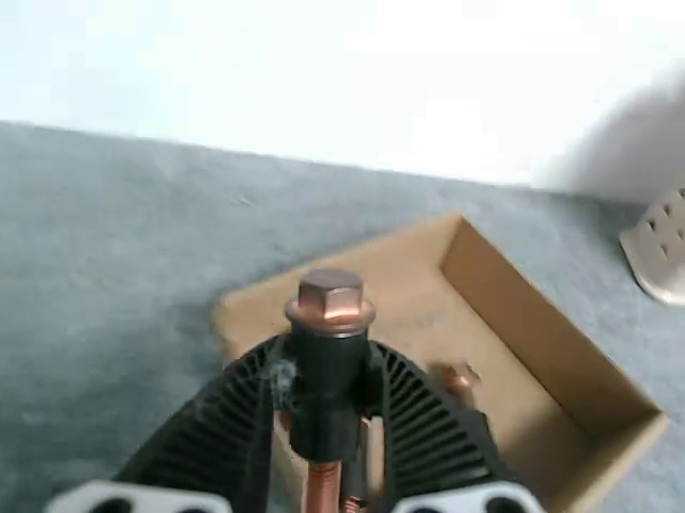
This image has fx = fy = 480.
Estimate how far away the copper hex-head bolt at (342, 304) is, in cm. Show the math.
Actual span: about 1.8 cm
Edges: (298, 290), (373, 315)
Apparent span = sqrt((373 - 298)^2 + (315 - 290)^2) = 79 px
Distance from the camera = focal length * actual span / apparent span = 480 * 1.8 / 79 = 10.9 cm
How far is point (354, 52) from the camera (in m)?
0.315
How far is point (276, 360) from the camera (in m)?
0.104
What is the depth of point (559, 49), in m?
0.319
